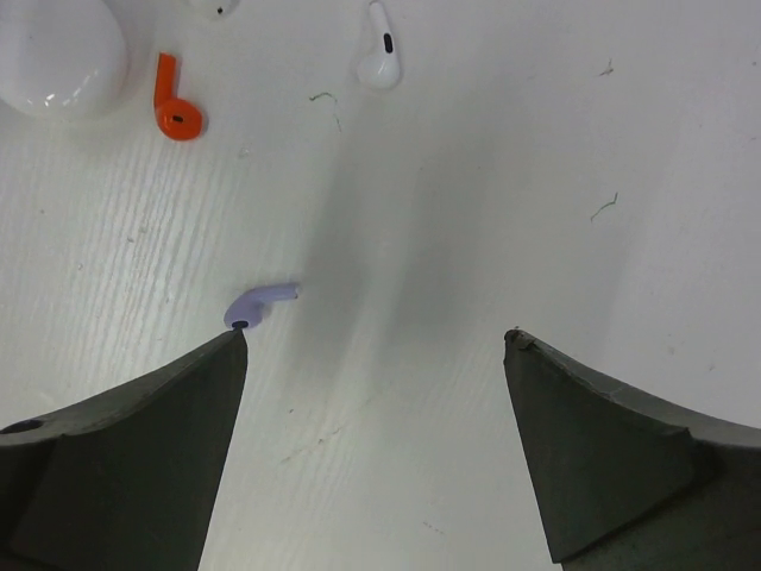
Q: Counting pixel columns from the left edge, does the tiny lavender earbud at pixel (x=244, y=314) come after the middle column?
A: no
Q: Suppose a toss meant for the tiny lavender earbud at pixel (x=244, y=314) hit the white earbud at pixel (x=378, y=71) instead. Did it go wide to the right or left of the target, as seen by the camera?
A: right
Q: When a scanner sweeps this picture from top to bottom, does it reach the white earbud at pixel (x=378, y=71) earlier than the tiny lavender earbud at pixel (x=244, y=314)?
A: yes
